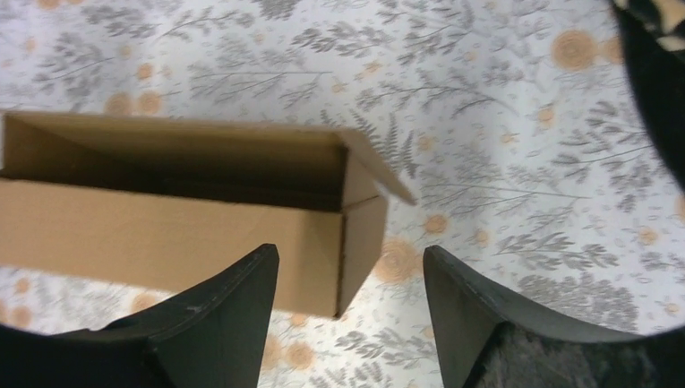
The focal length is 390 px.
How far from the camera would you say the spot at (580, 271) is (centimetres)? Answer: 35.1
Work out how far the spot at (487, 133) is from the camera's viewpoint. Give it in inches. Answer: 14.8
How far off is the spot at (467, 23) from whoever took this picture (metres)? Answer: 0.386
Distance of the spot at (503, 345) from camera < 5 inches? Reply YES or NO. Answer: YES
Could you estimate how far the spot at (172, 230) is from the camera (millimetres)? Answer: 233
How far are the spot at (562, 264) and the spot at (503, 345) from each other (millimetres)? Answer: 340
